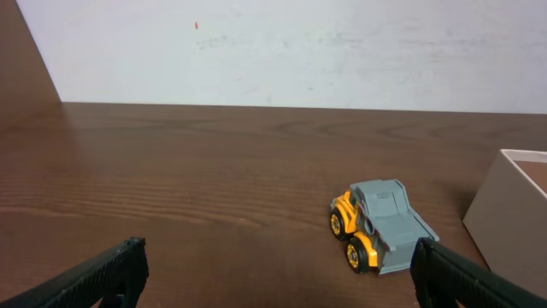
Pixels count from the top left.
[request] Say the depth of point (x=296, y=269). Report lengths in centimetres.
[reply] Maybe 27.8 centimetres.
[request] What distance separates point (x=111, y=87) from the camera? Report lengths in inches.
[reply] It's about 25.1 inches away.
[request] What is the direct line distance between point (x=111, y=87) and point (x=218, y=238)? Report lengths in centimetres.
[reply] About 51.7 centimetres apart.
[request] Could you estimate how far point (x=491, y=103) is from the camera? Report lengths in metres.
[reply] Roughly 0.571 metres.
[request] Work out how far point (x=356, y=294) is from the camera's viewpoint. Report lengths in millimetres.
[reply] It's about 255 millimetres away.
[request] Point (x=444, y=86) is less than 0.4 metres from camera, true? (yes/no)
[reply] no
